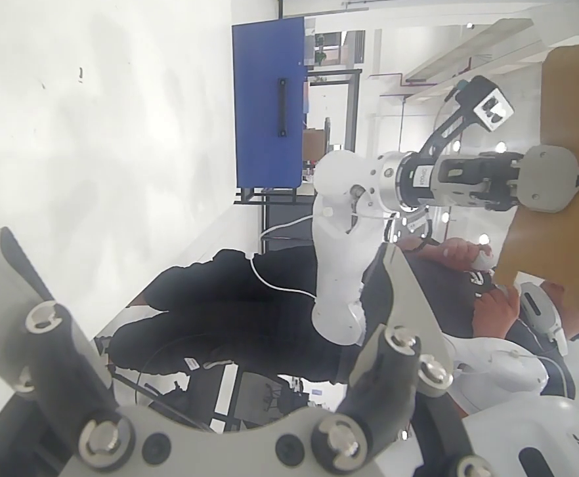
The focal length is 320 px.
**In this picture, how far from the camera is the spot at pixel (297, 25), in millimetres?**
733 millimetres

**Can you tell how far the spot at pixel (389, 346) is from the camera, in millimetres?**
83 millimetres

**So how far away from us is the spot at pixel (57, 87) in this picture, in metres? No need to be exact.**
0.19 metres

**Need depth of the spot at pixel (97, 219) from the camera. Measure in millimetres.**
237 millimetres

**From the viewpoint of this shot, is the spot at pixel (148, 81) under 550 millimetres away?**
Yes

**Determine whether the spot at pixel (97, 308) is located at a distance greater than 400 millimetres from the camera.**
No

